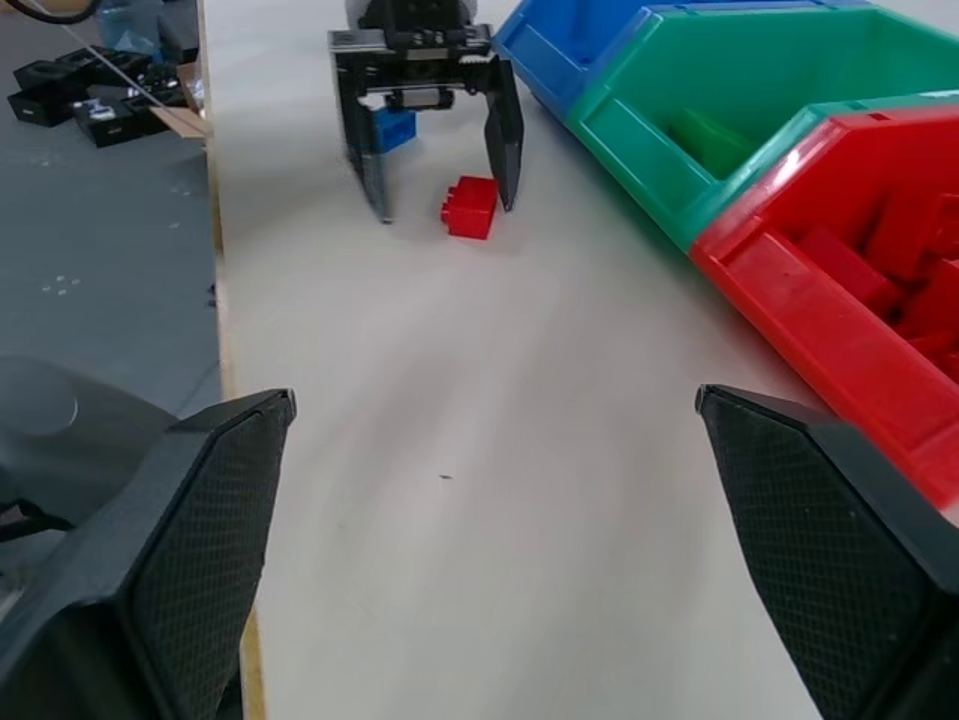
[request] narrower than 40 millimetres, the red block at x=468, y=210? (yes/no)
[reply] yes
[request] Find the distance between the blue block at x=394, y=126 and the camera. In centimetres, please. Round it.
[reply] approximately 33 centimetres
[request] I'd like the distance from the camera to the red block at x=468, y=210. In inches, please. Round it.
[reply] approximately 11 inches
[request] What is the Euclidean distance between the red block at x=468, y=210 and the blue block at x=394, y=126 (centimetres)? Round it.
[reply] approximately 9 centimetres
